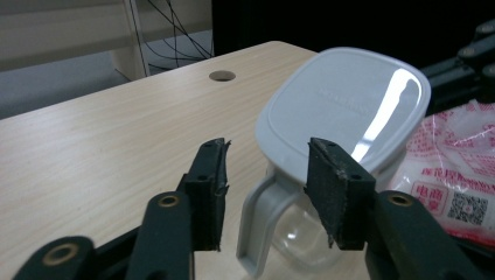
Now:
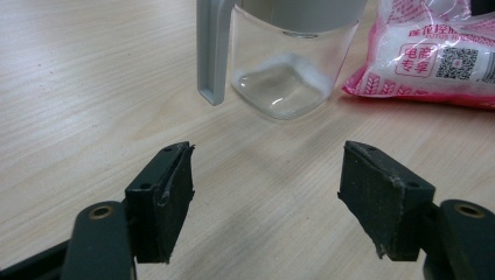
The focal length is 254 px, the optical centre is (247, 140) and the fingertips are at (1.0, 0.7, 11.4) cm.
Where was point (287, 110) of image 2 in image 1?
[317, 259]
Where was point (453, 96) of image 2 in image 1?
[468, 236]
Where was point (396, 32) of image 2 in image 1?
[411, 165]
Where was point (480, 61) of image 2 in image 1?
[490, 210]
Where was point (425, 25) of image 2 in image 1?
[436, 167]
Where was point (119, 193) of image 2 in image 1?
out of view
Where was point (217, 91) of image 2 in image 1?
[259, 265]
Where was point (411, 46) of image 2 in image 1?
[423, 184]
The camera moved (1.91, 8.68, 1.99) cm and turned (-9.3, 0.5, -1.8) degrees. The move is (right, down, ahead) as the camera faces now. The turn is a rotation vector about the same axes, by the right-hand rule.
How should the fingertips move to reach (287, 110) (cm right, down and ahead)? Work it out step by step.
In image 1: (317, 259)
Lens distortion: small
Corrected for the turn = (317, 259) rotated by (9.3, -0.5, 1.8) degrees = (308, 214)
Disparity in y = 214 - 110 = 104 px
Pixels from centre = 214 - 140 = 74 px
Depth = (focal length * move down - pixels from centre * move ahead) / disparity = (254 * 8.68 - 74 * 1.99) / 104 = (2204.72 - 147.26) / 104 = 2057.46 / 104 = 19.8 cm
Right of the camera = (x - centre x) * depth / focal length = (287 - 247) * 19.8 / 254 = 3.1 cm
Down from the camera = (y - centre y) * depth / focal length = (110 - 140) * 19.8 / 254 = -2.3 cm
Offset = (right, down, depth) - fingertips = (3.1, -2.3, 19.8) - (1.0, 0.7, 11.4) = (2.1, -3.0, 8.4) cm
Between the fingers? no
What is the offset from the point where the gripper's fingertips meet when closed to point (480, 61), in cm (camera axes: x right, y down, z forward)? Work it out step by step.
In image 1: (490, 210)
Lens distortion: small
Corrected for the turn = (490, 210) rotated by (9.3, -0.5, 1.8) degrees = (476, 174)
Disparity in y = 174 - 61 = 113 px
Pixels from centre = 174 - 140 = 34 px
Depth = (focal length * move down - pixels from centre * move ahead) / disparity = (254 * 8.68 - 34 * 1.99) / 113 = (2204.72 - 67.66) / 113 = 2137.06 / 113 = 18.9 cm
Right of the camera ~ 17.5 cm
Down from the camera ~ -5.9 cm
Offset = (right, down, depth) - fingertips = (17.5, -5.9, 18.9) - (1.0, 0.7, 11.4) = (16.5, -6.6, 7.5) cm
Between the fingers? no
